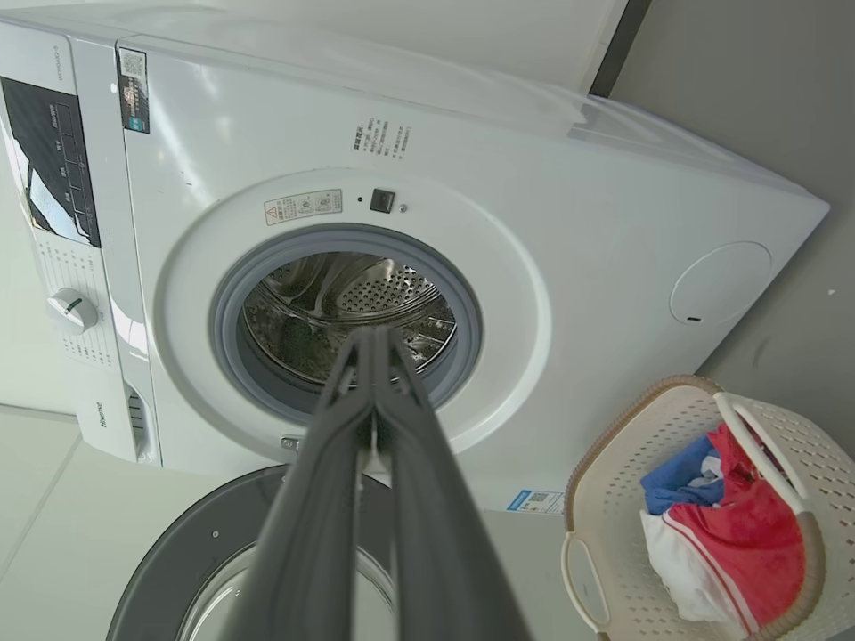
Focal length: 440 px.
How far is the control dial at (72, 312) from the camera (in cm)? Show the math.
Actual span ~ 5.3 cm
Edges: (57, 292), (85, 329)
Span in the image = sqrt((85 - 57)**2 + (329 - 292)**2) = 46 px
Distance from the camera = focal length * actual span / span in the image = 440 * 5.3 / 46 = 50.7 cm
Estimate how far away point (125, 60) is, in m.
0.35
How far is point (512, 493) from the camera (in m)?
0.73
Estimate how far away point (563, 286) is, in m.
0.48
